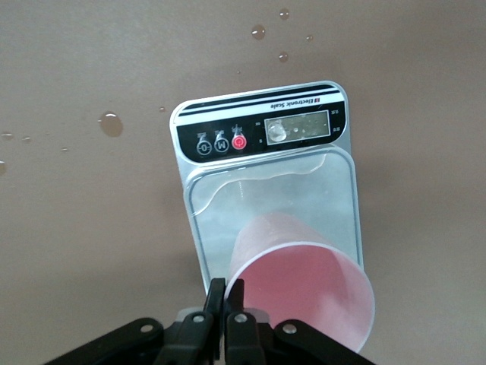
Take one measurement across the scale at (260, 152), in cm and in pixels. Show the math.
True span: about 14.4 cm
Edges: (183, 198), (355, 171)
Span in the image = sqrt((355 - 183)^2 + (198 - 171)^2) = 174 px
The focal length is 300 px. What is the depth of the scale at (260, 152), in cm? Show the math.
Distance from the camera = focal length * true span / span in the image = 300 * 14.4 / 174 = 24.8 cm
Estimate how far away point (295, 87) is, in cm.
24.0
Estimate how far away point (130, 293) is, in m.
0.29
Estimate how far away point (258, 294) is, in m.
0.22
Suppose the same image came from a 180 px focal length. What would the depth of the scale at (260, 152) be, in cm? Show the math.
Distance from the camera = focal length * true span / span in the image = 180 * 14.4 / 174 = 14.9 cm
